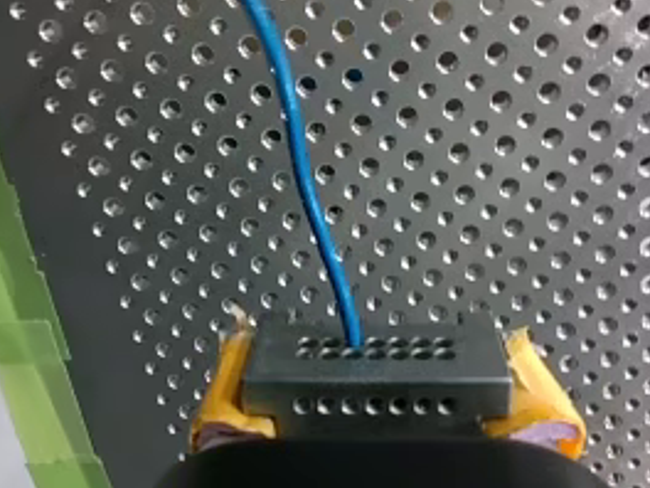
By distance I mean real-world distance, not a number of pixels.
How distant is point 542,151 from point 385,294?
10.0 cm

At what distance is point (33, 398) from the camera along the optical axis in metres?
0.40

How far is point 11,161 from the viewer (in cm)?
34.4

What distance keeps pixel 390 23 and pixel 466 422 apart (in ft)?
0.74

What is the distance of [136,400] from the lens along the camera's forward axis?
39.9 cm

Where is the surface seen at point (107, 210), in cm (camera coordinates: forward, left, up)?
(35.2, 10.1, 1.5)

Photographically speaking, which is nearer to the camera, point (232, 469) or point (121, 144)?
point (232, 469)

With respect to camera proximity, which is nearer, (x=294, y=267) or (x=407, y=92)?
(x=407, y=92)

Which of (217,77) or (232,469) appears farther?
(217,77)

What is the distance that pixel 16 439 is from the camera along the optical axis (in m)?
0.42

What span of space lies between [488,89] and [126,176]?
165 mm

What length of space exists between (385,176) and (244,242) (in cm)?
7.4

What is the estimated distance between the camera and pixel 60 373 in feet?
1.29

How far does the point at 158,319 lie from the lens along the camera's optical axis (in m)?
0.38

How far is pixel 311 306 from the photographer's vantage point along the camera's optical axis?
1.194ft

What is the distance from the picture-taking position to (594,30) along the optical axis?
30.0 centimetres

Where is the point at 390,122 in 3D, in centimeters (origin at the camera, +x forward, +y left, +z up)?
(32.0, -2.8, 5.3)

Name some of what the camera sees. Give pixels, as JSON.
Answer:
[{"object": "cable", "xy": [299, 149]}]
